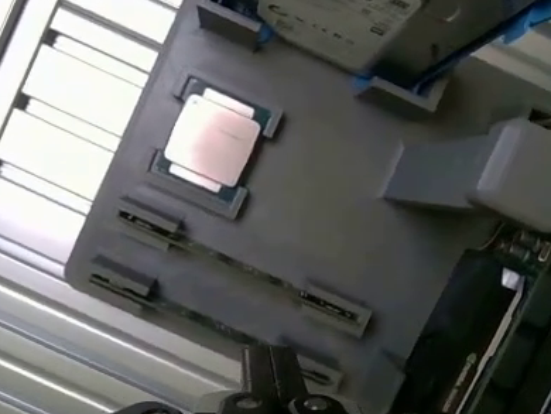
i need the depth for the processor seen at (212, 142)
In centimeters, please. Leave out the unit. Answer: 29
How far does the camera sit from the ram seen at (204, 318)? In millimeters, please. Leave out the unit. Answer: 307
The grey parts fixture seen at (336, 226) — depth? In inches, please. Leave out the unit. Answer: 12
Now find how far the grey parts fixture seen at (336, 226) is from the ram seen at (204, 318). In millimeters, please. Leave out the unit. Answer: 89
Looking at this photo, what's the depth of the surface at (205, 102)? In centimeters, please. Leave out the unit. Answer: 29
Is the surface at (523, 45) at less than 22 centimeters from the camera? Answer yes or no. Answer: no
